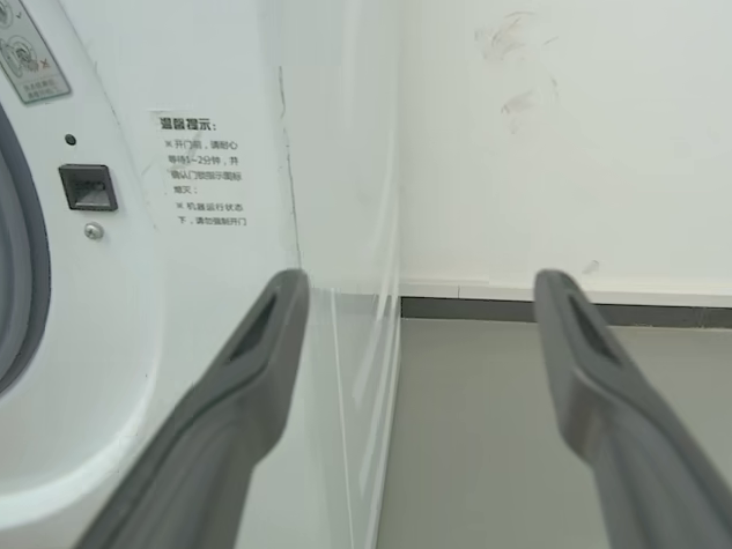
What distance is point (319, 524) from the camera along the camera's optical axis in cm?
35.6

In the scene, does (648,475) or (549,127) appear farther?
(549,127)

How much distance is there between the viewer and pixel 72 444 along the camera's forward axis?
372mm

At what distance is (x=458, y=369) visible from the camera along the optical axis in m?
0.89

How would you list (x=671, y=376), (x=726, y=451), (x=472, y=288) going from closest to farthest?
(x=726, y=451) < (x=671, y=376) < (x=472, y=288)

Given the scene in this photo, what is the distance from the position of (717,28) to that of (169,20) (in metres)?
0.77

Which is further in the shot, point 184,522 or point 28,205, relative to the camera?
point 28,205

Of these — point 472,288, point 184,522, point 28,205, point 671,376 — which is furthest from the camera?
point 472,288

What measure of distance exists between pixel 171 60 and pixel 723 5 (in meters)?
0.77

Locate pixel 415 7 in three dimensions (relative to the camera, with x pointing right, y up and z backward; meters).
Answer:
(0.068, 0.365, -0.764)

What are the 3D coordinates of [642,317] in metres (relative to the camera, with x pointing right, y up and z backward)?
(0.469, -0.072, -0.940)

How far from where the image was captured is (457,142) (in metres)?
0.85

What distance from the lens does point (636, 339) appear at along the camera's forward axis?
36.26 inches

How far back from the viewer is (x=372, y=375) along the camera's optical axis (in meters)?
0.53

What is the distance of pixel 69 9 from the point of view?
21.4cm

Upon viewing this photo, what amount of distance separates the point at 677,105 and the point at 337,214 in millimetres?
662

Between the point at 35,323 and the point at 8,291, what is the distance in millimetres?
23

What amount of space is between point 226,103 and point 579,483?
0.65m

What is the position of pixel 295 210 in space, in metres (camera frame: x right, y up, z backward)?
(-0.030, 0.028, -0.250)

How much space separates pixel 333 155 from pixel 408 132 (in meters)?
0.56

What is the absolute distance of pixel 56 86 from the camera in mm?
251

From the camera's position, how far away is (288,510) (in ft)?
1.15

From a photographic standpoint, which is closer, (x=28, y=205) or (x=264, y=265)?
(x=264, y=265)
